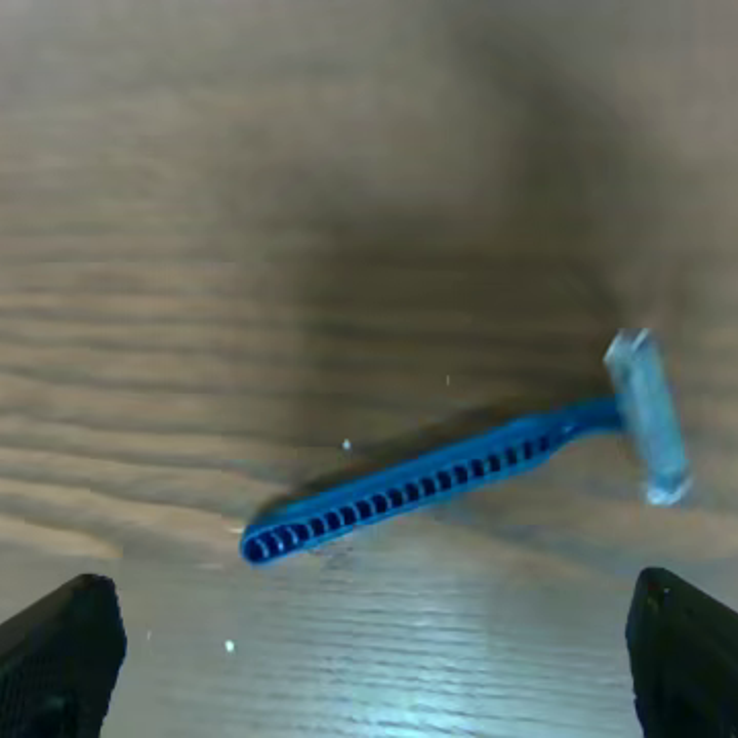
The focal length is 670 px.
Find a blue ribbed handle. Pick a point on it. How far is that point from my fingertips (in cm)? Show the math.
Where the fingertips would meet: pixel (351, 606), depth ≈ 9.5 cm
Blue ribbed handle: pixel (509, 449), depth ≈ 17.1 cm
Forward = object depth − fingertip depth = 17.1 − 9.5 = 7.6 cm
Right of the fingertips ≈ 4.0 cm
Down from the fingertips ≈ -1.4 cm
Total distance = √(forward² + right² + down²) = √(7.6² + 4.0² + (-1.4)²) = 8.7 cm
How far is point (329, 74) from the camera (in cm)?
20.1
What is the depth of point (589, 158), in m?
0.182
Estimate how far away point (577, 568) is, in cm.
17.0
